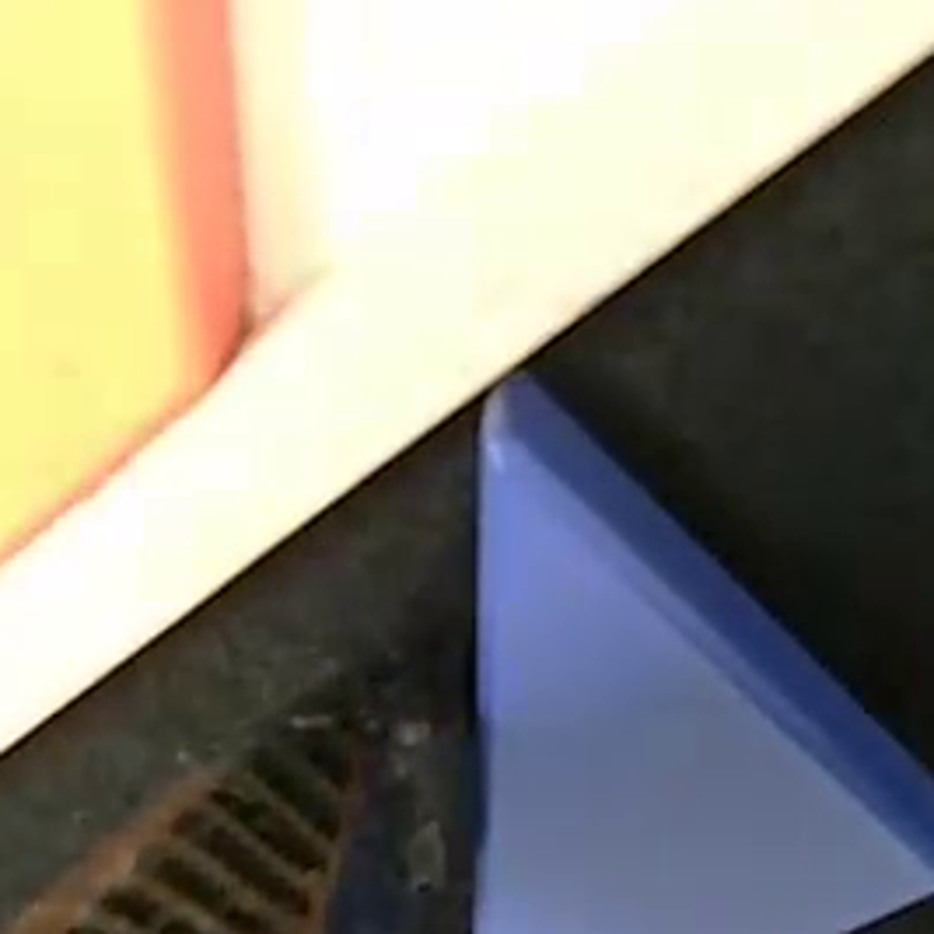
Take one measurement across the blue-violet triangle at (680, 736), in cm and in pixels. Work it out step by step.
Physical span ≈ 2.9 cm
Edges: (477, 734), (893, 739)
Span in the image = √((893 - 477)² + (739 - 734)²) = 416 px
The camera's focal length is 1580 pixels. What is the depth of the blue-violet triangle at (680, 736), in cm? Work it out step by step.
Distance = focal length × physical span / span in the image = 1580 × 2.9 / 416 = 11.0 cm
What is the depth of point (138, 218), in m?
0.09
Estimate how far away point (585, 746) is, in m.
0.11
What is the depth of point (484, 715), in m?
0.11
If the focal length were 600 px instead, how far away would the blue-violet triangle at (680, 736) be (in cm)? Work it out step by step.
Distance = focal length × physical span / span in the image = 600 × 2.9 / 416 = 4.2 cm
